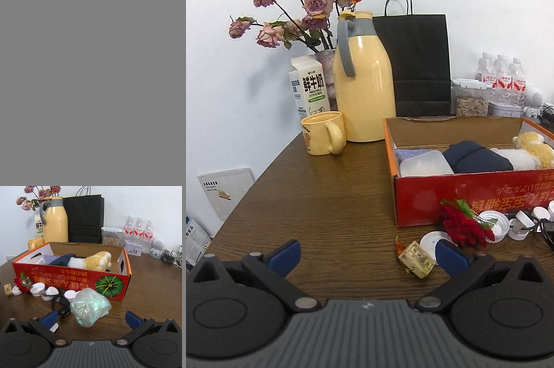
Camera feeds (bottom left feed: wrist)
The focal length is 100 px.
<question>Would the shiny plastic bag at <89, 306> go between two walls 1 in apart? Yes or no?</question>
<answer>no</answer>
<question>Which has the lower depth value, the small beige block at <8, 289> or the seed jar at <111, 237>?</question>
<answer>the small beige block</answer>
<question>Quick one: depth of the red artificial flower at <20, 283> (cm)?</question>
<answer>21.6 cm</answer>
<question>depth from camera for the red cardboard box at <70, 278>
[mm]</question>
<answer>230 mm</answer>
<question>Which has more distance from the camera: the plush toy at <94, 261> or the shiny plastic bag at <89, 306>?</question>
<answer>the plush toy</answer>
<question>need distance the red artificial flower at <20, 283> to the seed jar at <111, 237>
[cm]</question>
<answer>48.6 cm</answer>
